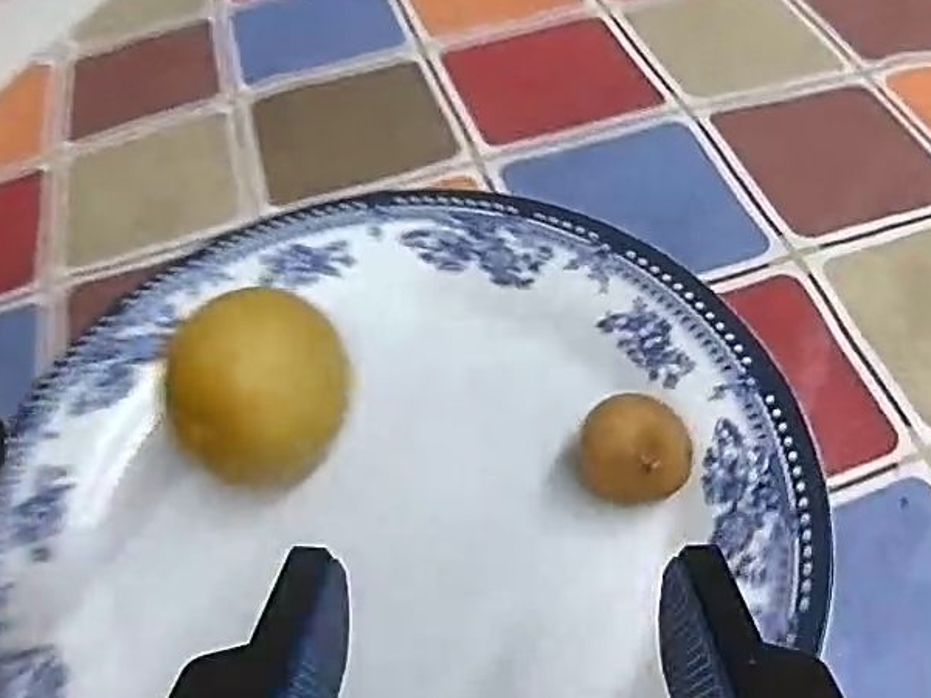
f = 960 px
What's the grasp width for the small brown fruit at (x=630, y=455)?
2.7 cm.
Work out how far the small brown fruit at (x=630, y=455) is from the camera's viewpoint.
21.8 cm.
